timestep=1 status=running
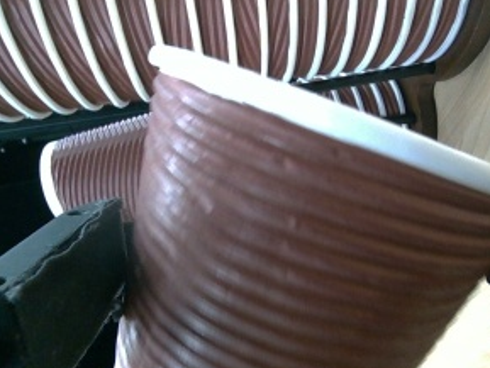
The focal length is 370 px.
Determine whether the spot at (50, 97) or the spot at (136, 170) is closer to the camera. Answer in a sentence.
Pretty sure it's the spot at (50, 97).

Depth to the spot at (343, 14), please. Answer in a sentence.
It's about 6.4 inches away.

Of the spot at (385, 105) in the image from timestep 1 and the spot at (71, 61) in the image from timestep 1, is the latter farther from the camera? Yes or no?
No.

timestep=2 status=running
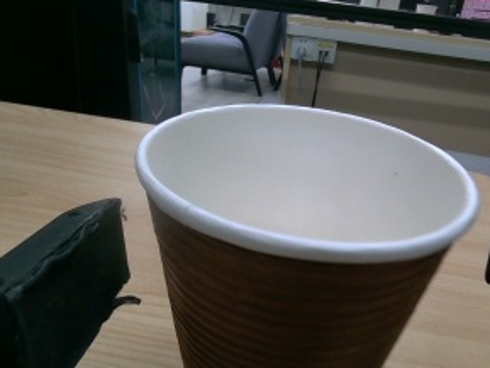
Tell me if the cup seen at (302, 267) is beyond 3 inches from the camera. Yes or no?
No.

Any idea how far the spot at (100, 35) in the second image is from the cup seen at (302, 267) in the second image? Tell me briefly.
~60.2 inches

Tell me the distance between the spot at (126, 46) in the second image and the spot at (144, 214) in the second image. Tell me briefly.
About 53.0 inches, straight-line.

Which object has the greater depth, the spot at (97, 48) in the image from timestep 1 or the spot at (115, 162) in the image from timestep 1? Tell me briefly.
Probably the spot at (115, 162) in the image from timestep 1.

